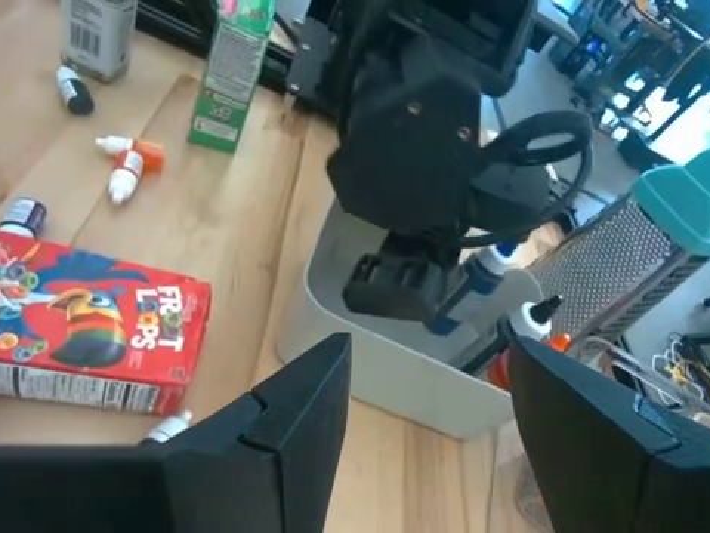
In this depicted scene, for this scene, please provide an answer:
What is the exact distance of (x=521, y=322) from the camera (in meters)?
0.342

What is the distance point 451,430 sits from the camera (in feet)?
1.183

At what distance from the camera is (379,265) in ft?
0.953

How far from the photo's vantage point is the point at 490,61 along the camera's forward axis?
23.1 cm

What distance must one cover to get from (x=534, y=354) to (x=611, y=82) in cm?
482.0

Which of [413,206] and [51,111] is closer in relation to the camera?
[413,206]

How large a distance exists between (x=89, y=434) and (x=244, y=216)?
206mm

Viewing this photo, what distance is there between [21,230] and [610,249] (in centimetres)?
42.7

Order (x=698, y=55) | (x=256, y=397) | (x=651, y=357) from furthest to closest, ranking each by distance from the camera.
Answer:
(x=698, y=55), (x=651, y=357), (x=256, y=397)

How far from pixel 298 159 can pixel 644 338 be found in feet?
7.860

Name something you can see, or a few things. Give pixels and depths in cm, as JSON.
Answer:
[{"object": "tray", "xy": [367, 363], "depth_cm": 31.9}]

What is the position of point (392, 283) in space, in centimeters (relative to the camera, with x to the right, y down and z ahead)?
(2.2, 1.0, 27.6)

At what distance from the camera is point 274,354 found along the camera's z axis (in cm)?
34.7

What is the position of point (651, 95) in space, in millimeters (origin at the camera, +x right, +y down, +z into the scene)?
(2537, -1462, 3889)

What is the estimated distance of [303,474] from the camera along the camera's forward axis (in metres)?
0.071

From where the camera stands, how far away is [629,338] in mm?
2238

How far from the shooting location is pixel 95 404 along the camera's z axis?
26.9 cm

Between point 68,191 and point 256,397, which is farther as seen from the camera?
point 68,191
